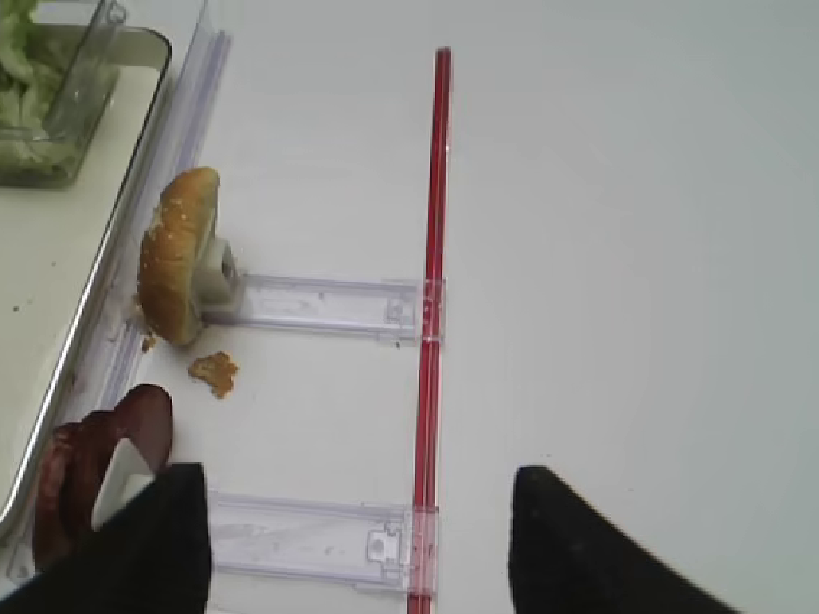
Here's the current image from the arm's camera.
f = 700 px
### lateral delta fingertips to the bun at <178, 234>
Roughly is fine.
Left 3 in.

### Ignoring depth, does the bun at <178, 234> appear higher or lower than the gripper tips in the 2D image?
Higher.

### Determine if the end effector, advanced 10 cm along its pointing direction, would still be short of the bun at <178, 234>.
Yes.

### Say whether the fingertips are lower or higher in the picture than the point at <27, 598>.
Higher.

